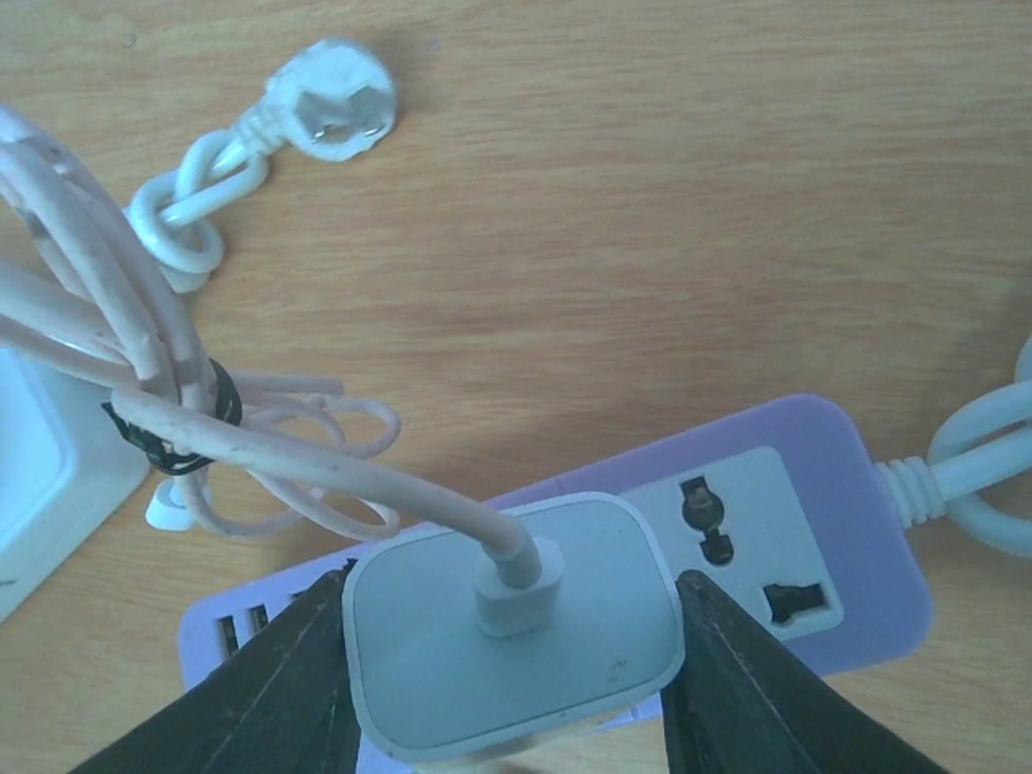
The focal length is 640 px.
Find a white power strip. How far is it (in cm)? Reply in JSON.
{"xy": [70, 468], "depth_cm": 17.2}
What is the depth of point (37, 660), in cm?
20.2
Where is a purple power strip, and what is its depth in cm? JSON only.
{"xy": [840, 491], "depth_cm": 11.4}
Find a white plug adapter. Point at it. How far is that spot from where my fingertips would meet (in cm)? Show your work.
Where the fingertips would meet: at (515, 607), depth: about 9.5 cm
White plug adapter: at (445, 692), depth: about 7.8 cm
Forward = object depth - fingertip depth = 7.8 - 9.5 = -1.7 cm
Right of the fingertips: about -0.9 cm
Down from the fingertips: about 0.4 cm
Distance = sqrt(forward^2 + right^2 + down^2) = sqrt((-1.7)^2 + (-0.9)^2 + 0.4^2) = 2.0 cm
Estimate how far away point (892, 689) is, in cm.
13.1
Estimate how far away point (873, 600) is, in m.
0.109
